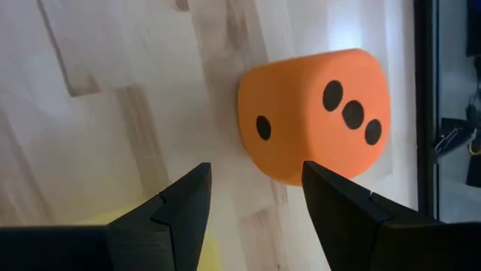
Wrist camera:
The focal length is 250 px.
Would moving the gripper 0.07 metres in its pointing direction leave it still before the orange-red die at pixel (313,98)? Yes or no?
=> no
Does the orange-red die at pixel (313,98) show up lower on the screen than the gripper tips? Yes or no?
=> No.
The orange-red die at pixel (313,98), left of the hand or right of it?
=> Looks like right.
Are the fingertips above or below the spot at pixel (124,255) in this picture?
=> In the picture, the fingertips are above the spot at pixel (124,255).
